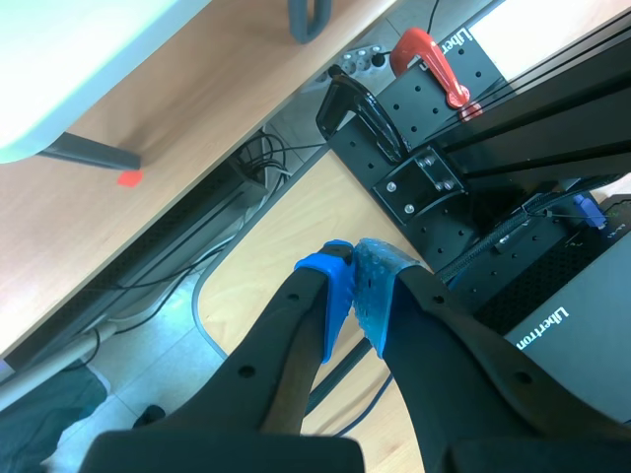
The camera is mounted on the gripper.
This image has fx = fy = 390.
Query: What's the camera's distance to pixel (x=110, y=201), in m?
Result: 0.424 m
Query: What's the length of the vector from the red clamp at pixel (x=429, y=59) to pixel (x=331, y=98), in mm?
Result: 115 mm
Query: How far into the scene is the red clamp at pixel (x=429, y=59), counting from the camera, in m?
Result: 0.393 m
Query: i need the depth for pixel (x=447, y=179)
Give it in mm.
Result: 365 mm
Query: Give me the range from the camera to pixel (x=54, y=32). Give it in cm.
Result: 19.8 cm
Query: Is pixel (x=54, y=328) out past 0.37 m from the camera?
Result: Yep
